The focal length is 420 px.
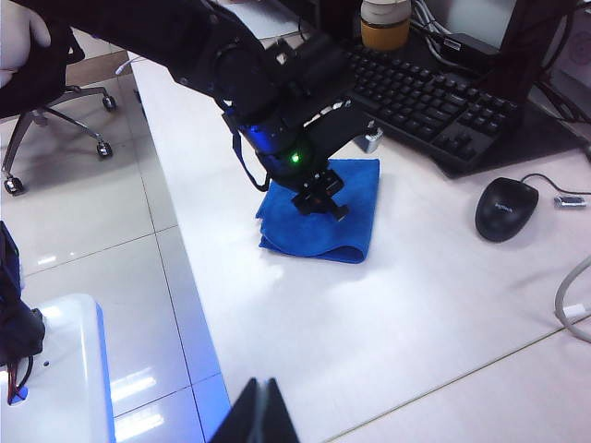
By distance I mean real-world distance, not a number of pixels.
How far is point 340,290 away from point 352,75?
0.24 meters

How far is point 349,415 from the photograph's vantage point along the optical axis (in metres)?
0.40

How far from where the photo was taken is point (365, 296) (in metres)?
0.48

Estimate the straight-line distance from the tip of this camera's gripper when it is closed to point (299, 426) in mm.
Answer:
339

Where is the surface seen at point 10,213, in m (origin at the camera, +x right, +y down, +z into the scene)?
(-1.146, -0.026, 1.664)

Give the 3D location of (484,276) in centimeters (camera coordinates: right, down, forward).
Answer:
(21.3, 6.5, 48.9)

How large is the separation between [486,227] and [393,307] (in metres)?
0.16

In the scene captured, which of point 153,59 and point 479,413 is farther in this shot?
point 479,413

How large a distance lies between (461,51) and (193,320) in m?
1.02

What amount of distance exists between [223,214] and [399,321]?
10.84 inches

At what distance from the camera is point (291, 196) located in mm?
572

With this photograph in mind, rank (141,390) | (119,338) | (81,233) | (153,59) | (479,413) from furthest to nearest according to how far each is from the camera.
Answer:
(81,233) > (119,338) > (141,390) > (479,413) > (153,59)

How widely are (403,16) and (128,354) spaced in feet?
3.70

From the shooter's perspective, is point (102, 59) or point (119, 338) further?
point (102, 59)

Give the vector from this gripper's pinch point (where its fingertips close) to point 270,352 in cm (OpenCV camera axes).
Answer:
(-2.4, 10.3, 35.1)

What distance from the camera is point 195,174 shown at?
0.64 meters

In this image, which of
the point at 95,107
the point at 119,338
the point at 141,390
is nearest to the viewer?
the point at 141,390

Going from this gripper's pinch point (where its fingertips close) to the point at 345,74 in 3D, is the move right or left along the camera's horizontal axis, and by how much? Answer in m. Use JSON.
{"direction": "right", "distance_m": 0.050}

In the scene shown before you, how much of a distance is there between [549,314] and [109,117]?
207.5 centimetres

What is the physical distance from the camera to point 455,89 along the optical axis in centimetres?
64.2

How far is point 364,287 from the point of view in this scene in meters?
0.49

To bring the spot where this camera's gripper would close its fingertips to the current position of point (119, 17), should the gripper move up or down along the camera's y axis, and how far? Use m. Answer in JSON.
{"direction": "up", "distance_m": 0.175}

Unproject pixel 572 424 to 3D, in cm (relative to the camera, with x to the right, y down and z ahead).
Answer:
(24.8, 18.6, 38.1)

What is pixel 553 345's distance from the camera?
0.43 m

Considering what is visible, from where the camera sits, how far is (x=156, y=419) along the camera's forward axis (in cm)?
111.1

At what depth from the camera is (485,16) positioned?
0.74m

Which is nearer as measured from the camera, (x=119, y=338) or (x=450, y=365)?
(x=450, y=365)
